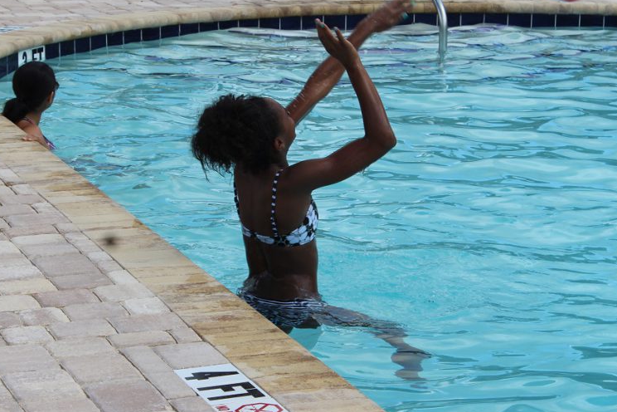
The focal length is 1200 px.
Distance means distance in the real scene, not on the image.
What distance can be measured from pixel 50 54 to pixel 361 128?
310 centimetres

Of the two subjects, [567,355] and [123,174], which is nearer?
[567,355]

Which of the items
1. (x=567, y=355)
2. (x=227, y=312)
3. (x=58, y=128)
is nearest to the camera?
(x=227, y=312)

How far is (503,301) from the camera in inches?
228

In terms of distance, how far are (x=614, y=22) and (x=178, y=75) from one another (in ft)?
16.5

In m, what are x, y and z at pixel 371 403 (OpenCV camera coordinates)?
(0.19, 0.60, 3.67)

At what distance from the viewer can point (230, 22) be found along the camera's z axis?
39.1 ft

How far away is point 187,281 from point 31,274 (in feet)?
2.01

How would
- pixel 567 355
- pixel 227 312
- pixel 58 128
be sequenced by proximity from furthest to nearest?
1. pixel 58 128
2. pixel 567 355
3. pixel 227 312

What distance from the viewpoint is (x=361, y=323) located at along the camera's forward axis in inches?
193

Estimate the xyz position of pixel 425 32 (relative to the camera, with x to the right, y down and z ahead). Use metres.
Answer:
(1.22, -1.81, 12.48)

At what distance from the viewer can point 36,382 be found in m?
3.71

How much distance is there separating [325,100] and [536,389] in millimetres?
5272

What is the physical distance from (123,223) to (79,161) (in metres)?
2.77

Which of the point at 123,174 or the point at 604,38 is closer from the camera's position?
the point at 123,174

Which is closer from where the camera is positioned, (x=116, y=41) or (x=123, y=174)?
(x=123, y=174)

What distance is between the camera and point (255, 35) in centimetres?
1189

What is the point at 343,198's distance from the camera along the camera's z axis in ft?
24.7

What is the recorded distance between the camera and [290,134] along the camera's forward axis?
4.45 m

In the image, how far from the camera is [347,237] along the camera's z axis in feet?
22.2

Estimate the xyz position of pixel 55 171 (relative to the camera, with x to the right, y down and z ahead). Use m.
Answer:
(-1.31, -0.18, 6.21)

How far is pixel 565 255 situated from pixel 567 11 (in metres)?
6.84

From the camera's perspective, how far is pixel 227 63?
10.8 meters
